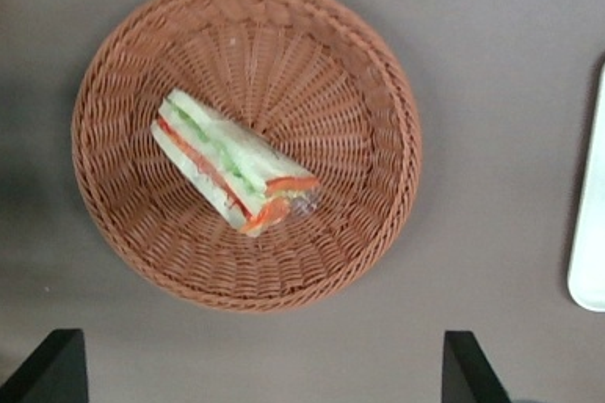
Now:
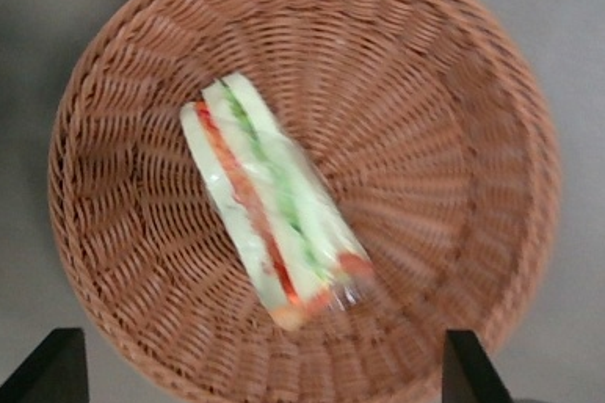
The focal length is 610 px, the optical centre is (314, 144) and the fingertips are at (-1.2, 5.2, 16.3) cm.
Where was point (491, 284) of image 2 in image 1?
[394, 160]
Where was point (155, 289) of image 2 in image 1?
[186, 249]
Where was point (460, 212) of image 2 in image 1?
[362, 120]
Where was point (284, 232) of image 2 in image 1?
[232, 180]
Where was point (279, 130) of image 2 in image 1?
[214, 117]
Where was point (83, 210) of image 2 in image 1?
[117, 216]
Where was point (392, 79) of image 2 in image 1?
[277, 51]
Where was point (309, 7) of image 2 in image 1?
[203, 26]
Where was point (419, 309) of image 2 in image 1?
[362, 194]
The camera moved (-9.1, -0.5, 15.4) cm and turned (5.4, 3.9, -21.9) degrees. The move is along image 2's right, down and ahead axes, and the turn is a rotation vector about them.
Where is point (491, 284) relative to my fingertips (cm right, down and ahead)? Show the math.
Match in image 1: (394, 160)
Lens distortion: small
With the camera's turn undone = (394, 160) rotated by (-5.4, -3.9, 21.9) degrees = (331, 237)
Disparity in x = 331 - 491 = -160 px
Pixels from centre = 331 - 314 = 17 px
Depth = (focal length × move right - pixels from centre × move ahead) / disparity = (610 × (-9.1) - 17 × 15.4) / (-160) = (-5551 - 261.8) / (-160) = -5812.8 / (-160) = 36.3 cm
Right of the camera = (x - centre x) × depth / focal length = (491 - 314) × 36.3 / 610 = 10.5 cm
Down from the camera = (y - centre y) × depth / focal length = (284 - 144) × 36.3 / 610 = 8.3 cm
Offset = (right, down, depth) - fingertips = (10.5, 8.3, 36.3) - (-1.2, 5.2, 16.3) = (11.7, 3.1, 20.0) cm
Between the fingers? no
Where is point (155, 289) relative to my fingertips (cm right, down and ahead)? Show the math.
Match in image 1: (186, 249)
Lens distortion: small
With the camera's turn undone = (186, 249) rotated by (-5.4, -3.9, 21.9) degrees = (98, 245)
Disparity in x = 98 - 155 = -57 px
Pixels from centre = 98 - 314 = -216 px
Depth = (focal length × move right - pixels from centre × move ahead) / disparity = (610 × (-9.1) - (-216) × 15.4) / (-57) = (-5551 - (-3326.4)) / (-57) = -2224.6 / (-57) = 39.0 cm
Right of the camera = (x - centre x) × depth / focal length = (155 - 314) × 39.0 / 610 = -10.2 cm
Down from the camera = (y - centre y) × depth / focal length = (289 - 144) × 39.0 / 610 = 9.3 cm
Offset = (right, down, depth) - fingertips = (-10.2, 9.3, 39.0) - (-1.2, 5.2, 16.3) = (-9.0, 4.1, 22.7) cm
Between the fingers? no
